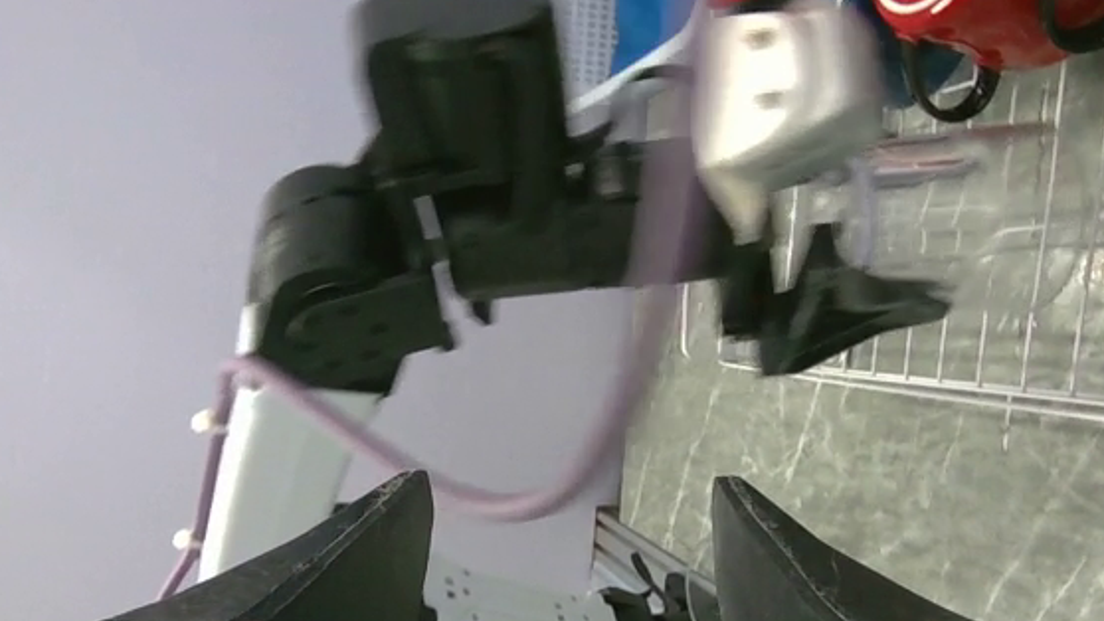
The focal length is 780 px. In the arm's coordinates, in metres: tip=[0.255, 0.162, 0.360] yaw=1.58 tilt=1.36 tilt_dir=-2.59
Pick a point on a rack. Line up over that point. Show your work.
Rack: at (1087, 356)
Spot straight below the gripper: right of the image
Offset right in the image: about -0.135 m
Offset up in the image: about 0.068 m
Image right, in the arm's axes = (cos(yaw), sin(yaw)) = (cos(1.58), sin(1.58)) = (-0.009, 1.000)
Image up, in the arm's axes = (-sin(yaw), cos(yaw)) = (-1.000, -0.009)
Move = offset right * image right + offset up * image up = -0.135 * (-0.009, 1.000) + 0.068 * (-1.000, -0.009) = (-0.067, -0.136) m
Target = tip + move = (0.255, 0.162) + (-0.067, -0.136) = (0.188, 0.026) m
Distance to move = sqrt((-0.067)^2 + (-0.136)^2) = 0.152 m
Lined up to begin with (within 0.02 m)? 0.152 >= 0.02, so no
